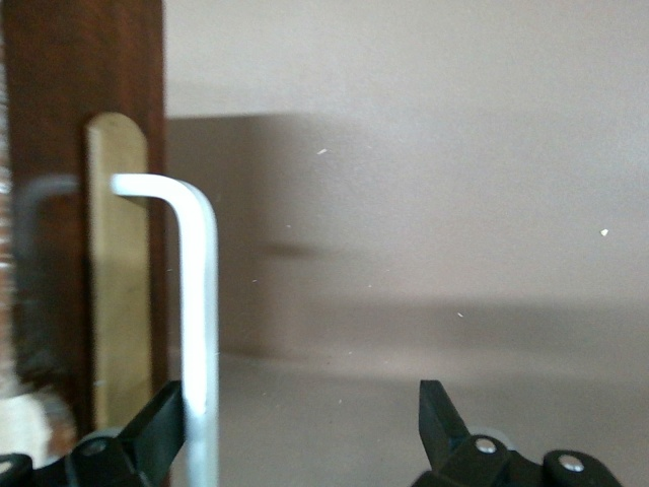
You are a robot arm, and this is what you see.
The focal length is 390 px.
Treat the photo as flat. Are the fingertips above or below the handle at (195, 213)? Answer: Below.
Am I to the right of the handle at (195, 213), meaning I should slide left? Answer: Yes.
